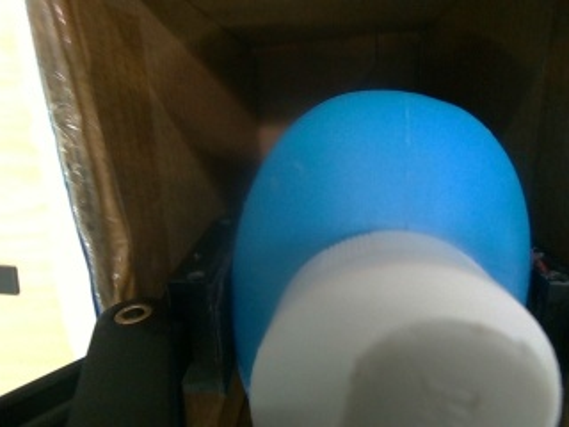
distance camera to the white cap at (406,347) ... 0.048 m
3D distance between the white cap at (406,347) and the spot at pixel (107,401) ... 0.041 m
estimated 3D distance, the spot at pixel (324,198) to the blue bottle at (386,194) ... 0.011 m
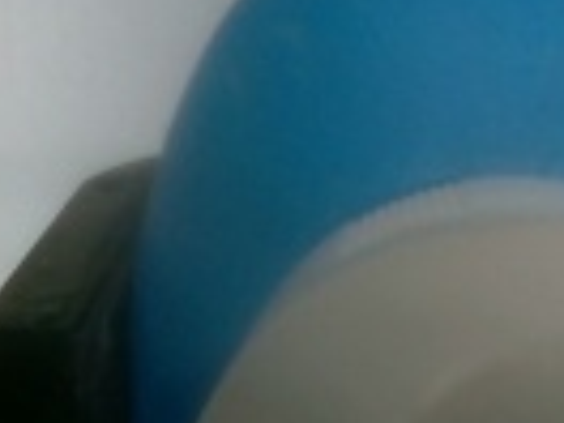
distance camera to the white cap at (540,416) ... 0.051 m
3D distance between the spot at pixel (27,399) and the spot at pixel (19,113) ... 0.326 m
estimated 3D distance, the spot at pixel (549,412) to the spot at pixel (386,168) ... 0.025 m
